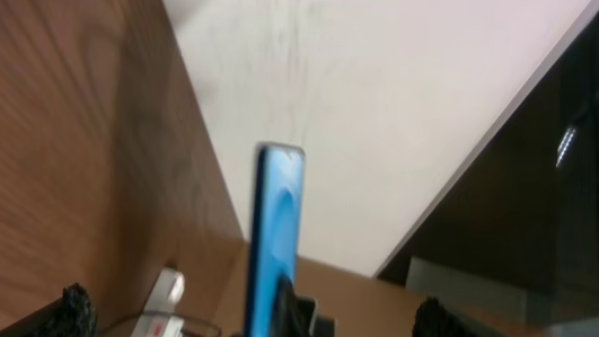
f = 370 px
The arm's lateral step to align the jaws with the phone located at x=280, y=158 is 1.4 cm to the right.
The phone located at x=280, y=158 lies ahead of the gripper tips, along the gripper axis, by 12.7 cm.
